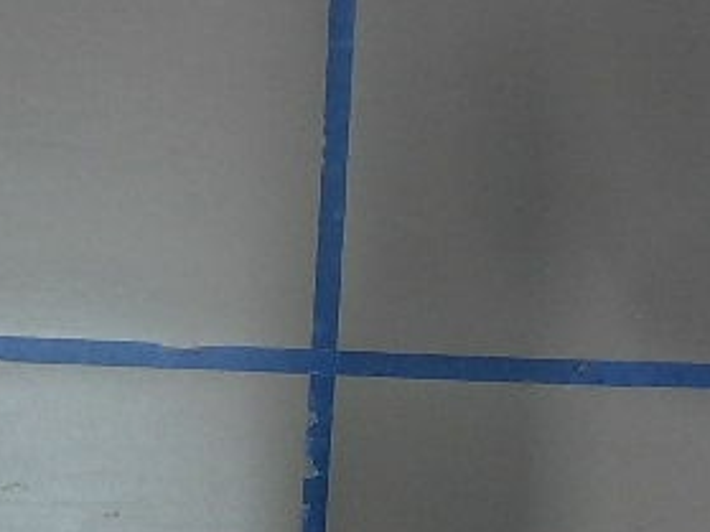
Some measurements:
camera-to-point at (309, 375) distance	46.7 cm
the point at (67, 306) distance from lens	45.7 cm
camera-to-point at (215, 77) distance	45.7 cm
